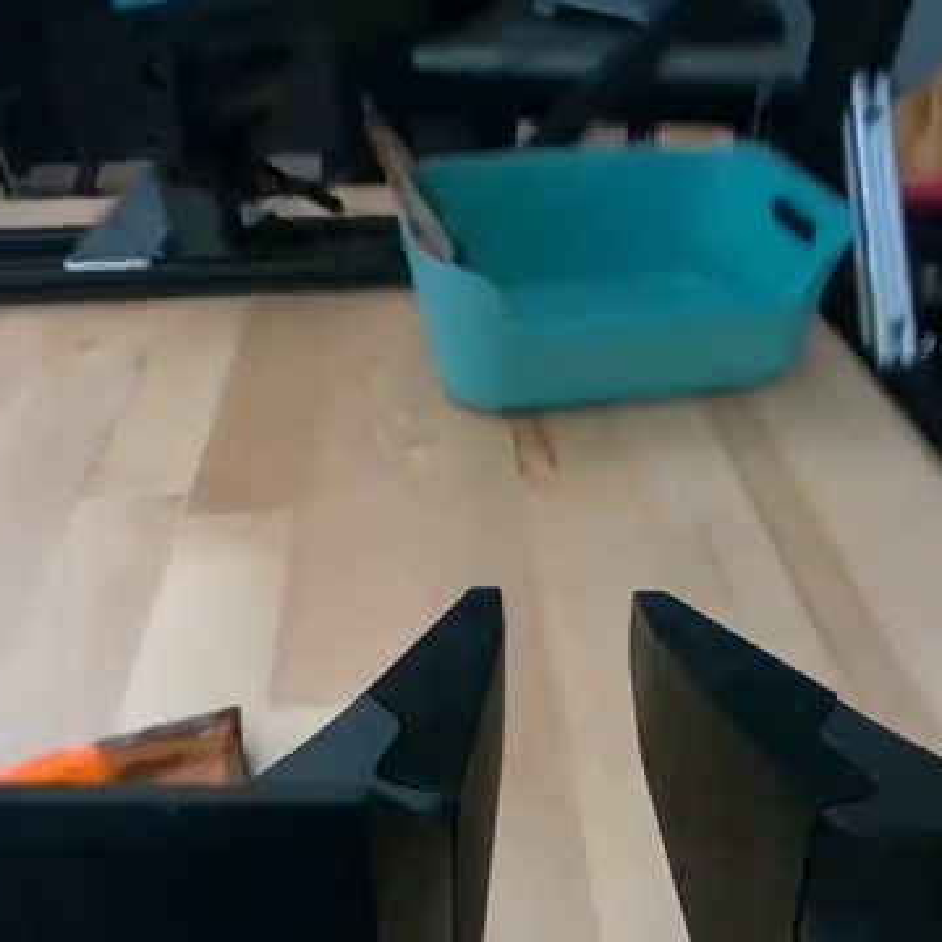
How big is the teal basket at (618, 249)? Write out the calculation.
True size ≈ 19.0 cm
Opposite edges: (414, 284), (834, 263)
Apparent size = √((834 - 414)² + (284 - 263)²) = 421 px
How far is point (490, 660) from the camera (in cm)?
8.2
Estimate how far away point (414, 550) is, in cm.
33.1
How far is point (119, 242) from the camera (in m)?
0.518
